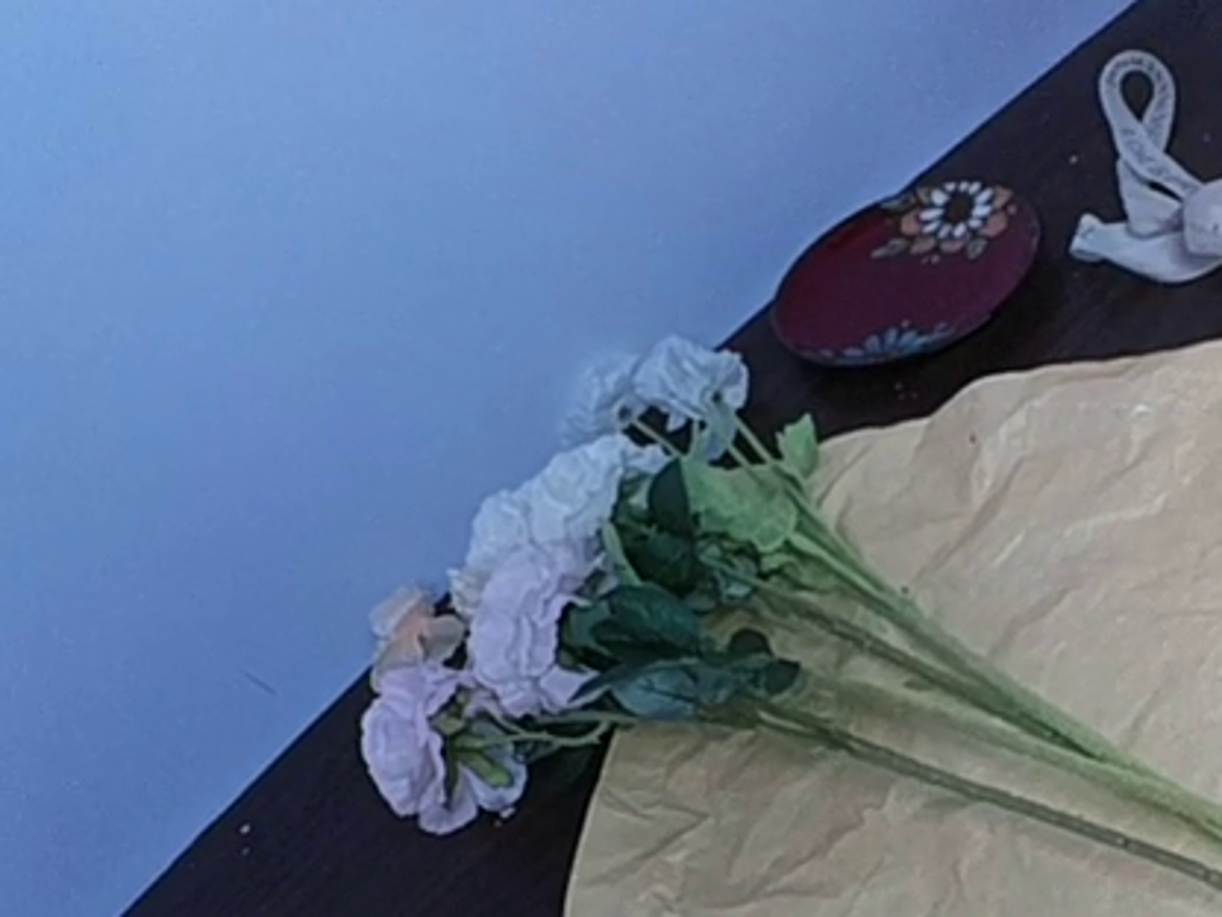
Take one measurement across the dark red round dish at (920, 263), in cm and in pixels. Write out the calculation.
Actual size ~ 15.5 cm
Edge pixels: (780, 340), (1032, 213)
Size in pixels = sqrt((1032 - 780)**2 + (340 - 213)**2) = 282 px
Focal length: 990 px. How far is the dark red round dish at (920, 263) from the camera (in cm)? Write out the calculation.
Distance = focal length * actual size / size in pixels = 990 * 15.5 / 282 = 54.4 cm
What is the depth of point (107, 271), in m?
0.416
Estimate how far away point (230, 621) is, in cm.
52.1
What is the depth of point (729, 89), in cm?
53.6
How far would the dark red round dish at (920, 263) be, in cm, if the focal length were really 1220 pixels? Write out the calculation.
Distance = focal length * actual size / size in pixels = 1220 * 15.5 / 282 = 67.1 cm
